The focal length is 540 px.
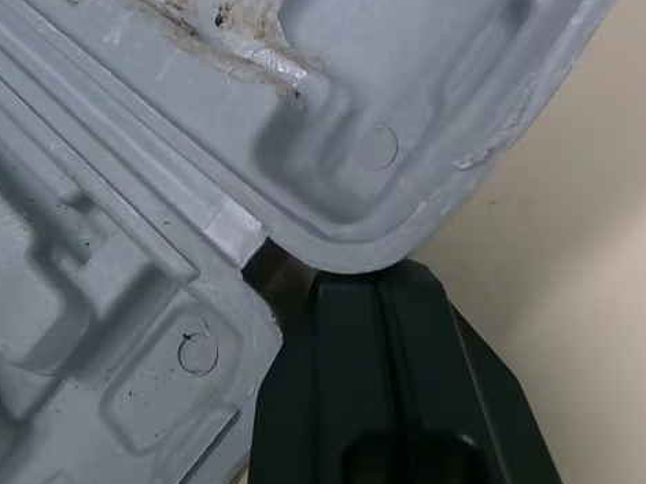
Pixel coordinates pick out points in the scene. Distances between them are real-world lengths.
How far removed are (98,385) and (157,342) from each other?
18 mm

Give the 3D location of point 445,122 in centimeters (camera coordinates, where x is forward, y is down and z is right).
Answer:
(8.6, -1.9, 2.0)

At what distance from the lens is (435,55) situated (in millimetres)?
94

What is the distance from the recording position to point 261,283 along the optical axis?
0.090 meters

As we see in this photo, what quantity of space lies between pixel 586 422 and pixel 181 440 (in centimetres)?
7.2

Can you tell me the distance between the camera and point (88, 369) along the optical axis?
108 mm

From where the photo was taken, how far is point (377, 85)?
9.7cm

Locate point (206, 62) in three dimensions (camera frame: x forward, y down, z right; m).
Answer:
(0.097, -0.033, -0.022)

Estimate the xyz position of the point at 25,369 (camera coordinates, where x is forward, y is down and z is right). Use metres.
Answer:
(0.104, 0.025, -0.058)

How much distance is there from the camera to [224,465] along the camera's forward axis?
9.4 centimetres

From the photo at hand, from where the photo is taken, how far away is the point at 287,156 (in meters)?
0.094

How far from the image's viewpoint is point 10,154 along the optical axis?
0.110 m

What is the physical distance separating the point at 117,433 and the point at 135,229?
0.042m

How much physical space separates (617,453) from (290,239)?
67mm

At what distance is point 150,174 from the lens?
94 mm

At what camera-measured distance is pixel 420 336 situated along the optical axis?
6.7 centimetres

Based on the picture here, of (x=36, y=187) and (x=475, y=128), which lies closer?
(x=475, y=128)

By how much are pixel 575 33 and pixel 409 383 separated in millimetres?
51

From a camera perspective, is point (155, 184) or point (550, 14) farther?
point (155, 184)

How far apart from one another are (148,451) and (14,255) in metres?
0.046

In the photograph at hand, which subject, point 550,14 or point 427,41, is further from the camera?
point 427,41
